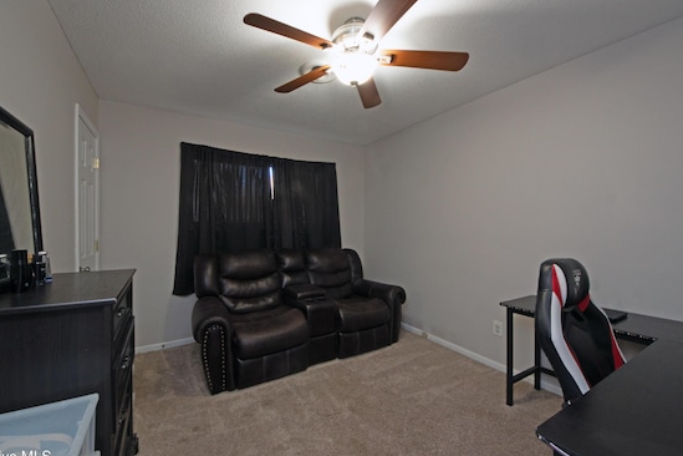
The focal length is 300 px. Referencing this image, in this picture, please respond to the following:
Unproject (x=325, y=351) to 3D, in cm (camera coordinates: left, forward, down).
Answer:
(16, 294, 117)

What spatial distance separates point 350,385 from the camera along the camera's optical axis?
8.33 ft

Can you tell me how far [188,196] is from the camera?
129 inches

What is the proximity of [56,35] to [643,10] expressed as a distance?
3378mm

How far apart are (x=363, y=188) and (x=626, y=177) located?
3.00m

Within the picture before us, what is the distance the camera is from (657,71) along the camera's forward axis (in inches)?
74.3

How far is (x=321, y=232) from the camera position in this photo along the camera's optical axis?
4174 mm

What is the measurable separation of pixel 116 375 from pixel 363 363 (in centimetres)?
223

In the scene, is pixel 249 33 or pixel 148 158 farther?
pixel 148 158

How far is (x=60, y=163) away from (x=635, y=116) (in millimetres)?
3634

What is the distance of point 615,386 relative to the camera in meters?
1.05

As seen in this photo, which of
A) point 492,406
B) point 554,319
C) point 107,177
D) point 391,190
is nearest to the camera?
point 554,319

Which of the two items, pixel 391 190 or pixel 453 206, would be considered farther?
pixel 391 190

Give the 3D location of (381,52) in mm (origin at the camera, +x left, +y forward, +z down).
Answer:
(-218, 1654, -977)

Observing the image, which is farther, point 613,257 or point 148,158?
point 148,158

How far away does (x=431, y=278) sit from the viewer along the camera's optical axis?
11.5 feet

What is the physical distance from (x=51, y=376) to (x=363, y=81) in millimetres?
1888

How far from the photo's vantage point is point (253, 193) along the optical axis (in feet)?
12.0

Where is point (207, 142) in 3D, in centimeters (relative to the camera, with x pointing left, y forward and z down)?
(154, 340, -98)

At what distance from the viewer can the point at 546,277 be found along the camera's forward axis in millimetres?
1221

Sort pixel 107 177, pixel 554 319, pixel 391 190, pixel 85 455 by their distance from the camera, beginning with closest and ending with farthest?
pixel 85 455 < pixel 554 319 < pixel 107 177 < pixel 391 190

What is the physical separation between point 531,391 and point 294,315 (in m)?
2.01

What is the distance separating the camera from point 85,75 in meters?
2.34
